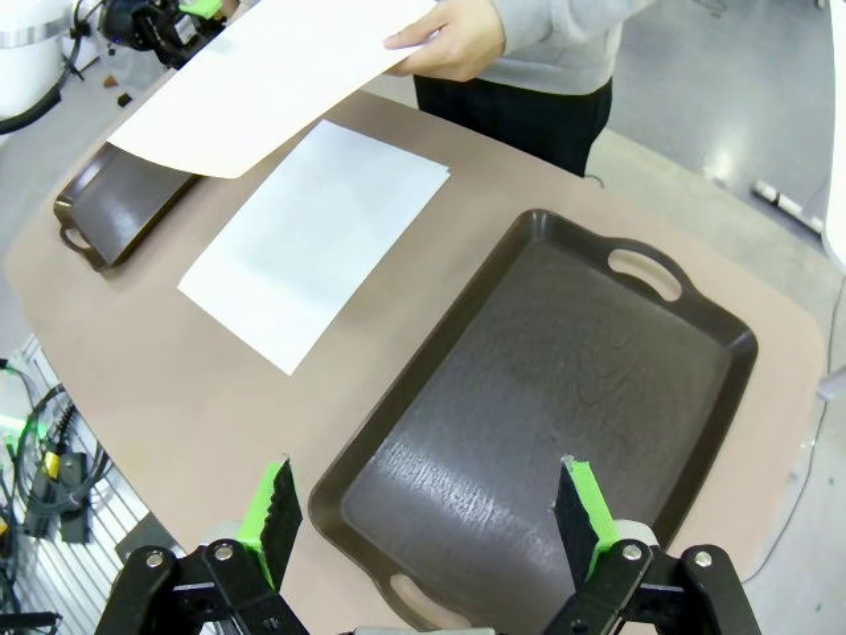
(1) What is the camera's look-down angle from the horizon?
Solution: 65°
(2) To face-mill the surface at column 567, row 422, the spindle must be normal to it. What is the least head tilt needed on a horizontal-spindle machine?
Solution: 89°
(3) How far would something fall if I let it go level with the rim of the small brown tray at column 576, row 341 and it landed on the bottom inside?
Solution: 2.0 cm
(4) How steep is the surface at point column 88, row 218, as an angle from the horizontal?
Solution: 0°
